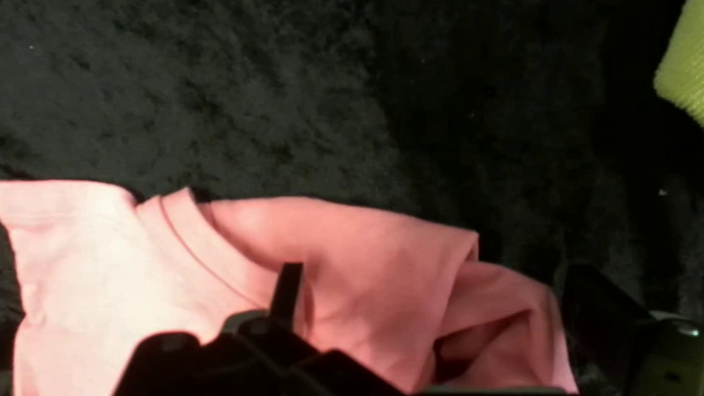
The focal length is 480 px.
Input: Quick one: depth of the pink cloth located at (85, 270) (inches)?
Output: 8
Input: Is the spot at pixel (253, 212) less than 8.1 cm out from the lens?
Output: No.
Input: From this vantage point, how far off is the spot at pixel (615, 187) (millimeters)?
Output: 172
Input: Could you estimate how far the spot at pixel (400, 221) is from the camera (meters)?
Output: 0.17
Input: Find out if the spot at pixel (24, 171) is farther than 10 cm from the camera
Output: Yes.
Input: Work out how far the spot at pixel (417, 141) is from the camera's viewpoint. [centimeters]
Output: 17
